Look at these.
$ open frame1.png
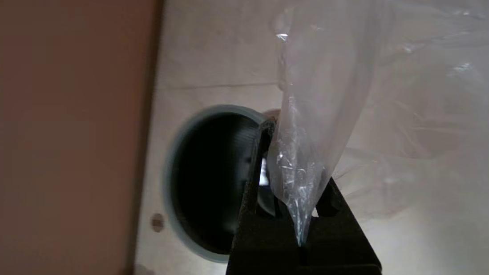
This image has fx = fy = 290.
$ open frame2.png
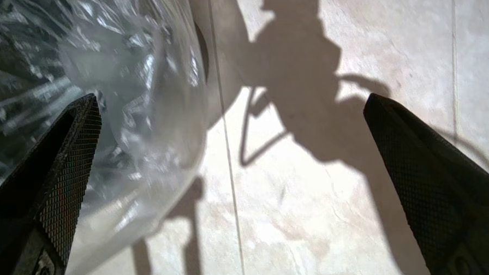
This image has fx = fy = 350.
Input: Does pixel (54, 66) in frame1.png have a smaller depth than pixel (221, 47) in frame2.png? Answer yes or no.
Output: No
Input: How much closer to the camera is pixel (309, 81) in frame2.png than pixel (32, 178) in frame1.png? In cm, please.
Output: 20.0 cm
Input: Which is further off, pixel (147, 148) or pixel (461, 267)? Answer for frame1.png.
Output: Pixel (147, 148)
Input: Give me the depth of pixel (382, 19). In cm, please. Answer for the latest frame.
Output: ~45.9 cm
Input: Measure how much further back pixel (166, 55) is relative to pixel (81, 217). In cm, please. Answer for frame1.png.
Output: ~16.6 cm
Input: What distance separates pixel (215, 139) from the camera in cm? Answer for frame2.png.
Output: ~53.1 cm
